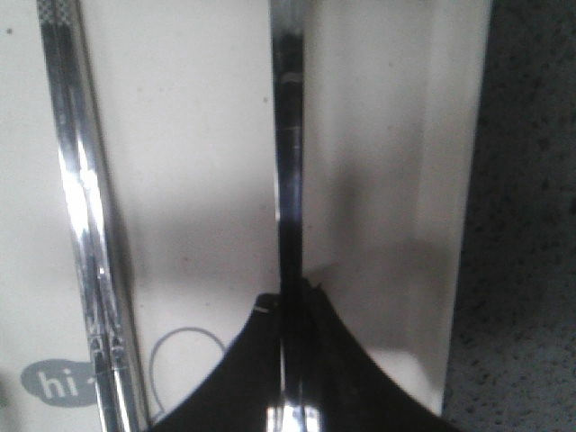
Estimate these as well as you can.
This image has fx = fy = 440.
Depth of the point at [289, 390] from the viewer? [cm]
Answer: 12.2 centimetres
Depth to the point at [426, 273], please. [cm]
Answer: 12.6 centimetres
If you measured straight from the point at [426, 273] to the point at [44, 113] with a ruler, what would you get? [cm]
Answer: 11.2 centimetres
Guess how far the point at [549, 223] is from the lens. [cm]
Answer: 12.2 centimetres
